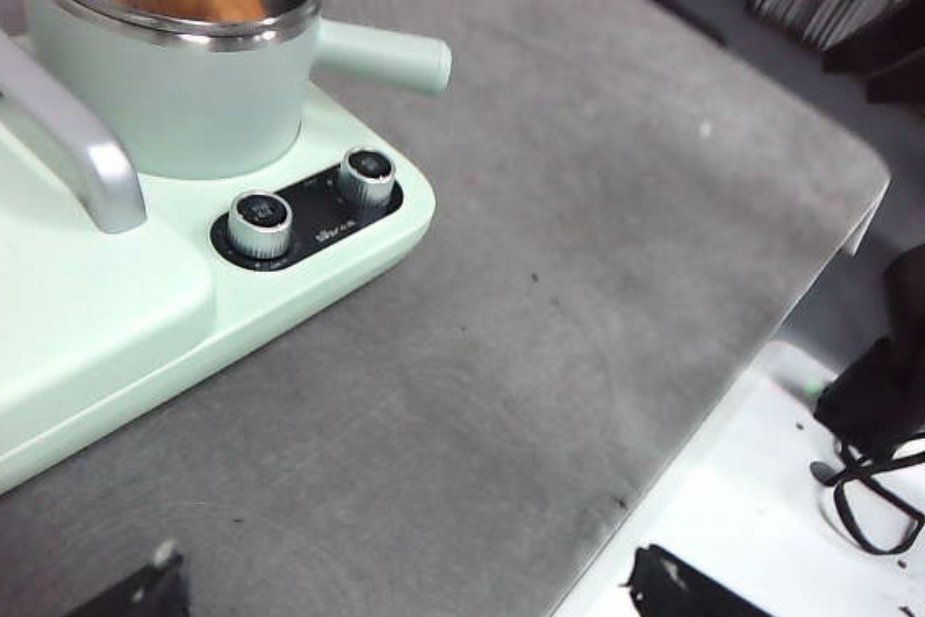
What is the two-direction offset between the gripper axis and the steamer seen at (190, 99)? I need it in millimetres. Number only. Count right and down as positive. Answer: [-114, -78]
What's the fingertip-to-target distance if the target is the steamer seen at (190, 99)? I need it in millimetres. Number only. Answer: 331
